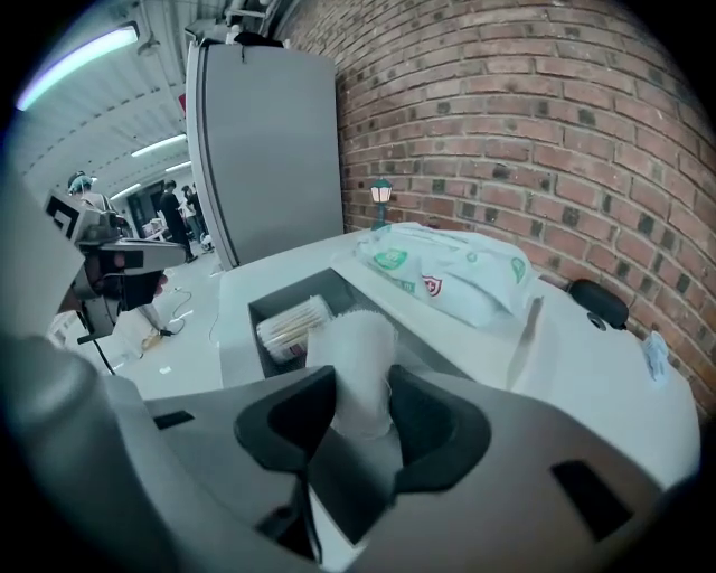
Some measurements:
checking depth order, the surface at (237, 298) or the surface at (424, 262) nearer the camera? surface at (424, 262)
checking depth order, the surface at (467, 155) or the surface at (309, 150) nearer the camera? surface at (467, 155)
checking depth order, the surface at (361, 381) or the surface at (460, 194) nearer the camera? surface at (361, 381)
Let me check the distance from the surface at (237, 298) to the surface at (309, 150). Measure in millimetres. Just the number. 592
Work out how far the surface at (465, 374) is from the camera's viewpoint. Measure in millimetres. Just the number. 97
